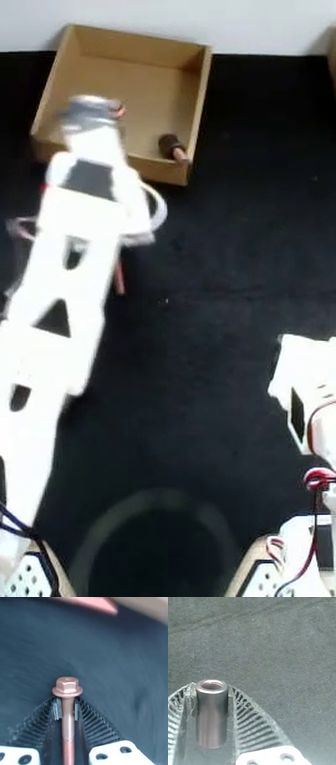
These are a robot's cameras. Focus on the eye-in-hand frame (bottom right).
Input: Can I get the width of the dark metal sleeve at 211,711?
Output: 1.8 cm.
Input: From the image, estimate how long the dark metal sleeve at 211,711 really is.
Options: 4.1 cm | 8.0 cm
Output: 4.1 cm
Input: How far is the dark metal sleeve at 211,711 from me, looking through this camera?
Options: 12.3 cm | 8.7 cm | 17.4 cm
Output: 12.3 cm
